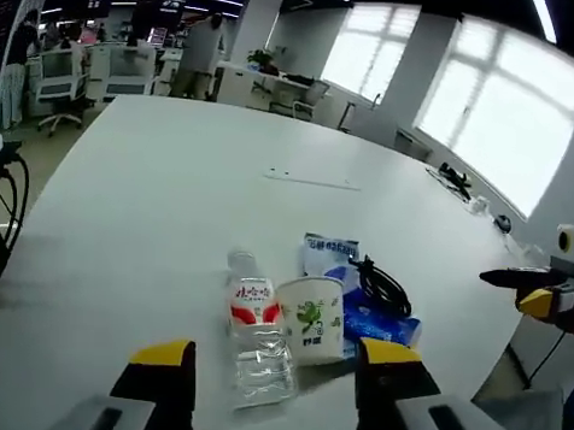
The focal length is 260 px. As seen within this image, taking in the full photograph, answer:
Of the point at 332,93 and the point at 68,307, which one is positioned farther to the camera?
the point at 332,93

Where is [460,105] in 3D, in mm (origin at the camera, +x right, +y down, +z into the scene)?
(1944, -1260, 2198)

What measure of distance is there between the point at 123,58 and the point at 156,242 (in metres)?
2.511

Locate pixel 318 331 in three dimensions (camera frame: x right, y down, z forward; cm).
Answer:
(3.0, 10.7, 21.8)

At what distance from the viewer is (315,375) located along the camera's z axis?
0.781 feet

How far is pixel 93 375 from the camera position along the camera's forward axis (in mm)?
150

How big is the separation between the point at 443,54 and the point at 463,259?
2.994 m

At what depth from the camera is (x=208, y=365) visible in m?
0.210

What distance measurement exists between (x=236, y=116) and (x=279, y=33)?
6.649 m

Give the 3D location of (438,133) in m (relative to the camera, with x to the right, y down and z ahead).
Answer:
(1.752, -0.972, 2.488)

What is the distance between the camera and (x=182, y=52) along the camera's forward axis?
7.294ft

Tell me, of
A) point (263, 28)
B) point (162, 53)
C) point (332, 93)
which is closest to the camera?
point (162, 53)

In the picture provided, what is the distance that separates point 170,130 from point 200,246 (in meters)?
0.432

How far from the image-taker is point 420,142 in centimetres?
245.0

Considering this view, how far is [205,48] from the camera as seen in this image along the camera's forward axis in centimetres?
218.5

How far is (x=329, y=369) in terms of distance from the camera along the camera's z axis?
24.8cm

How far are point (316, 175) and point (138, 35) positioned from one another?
276.5 cm

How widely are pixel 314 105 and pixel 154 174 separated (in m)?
3.145

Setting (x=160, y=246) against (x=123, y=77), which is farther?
(x=123, y=77)

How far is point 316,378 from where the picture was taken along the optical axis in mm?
235

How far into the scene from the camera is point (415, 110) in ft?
8.865

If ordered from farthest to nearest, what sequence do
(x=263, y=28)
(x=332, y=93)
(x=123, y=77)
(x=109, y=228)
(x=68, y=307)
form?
(x=263, y=28)
(x=332, y=93)
(x=123, y=77)
(x=109, y=228)
(x=68, y=307)

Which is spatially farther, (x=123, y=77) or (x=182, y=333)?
(x=123, y=77)
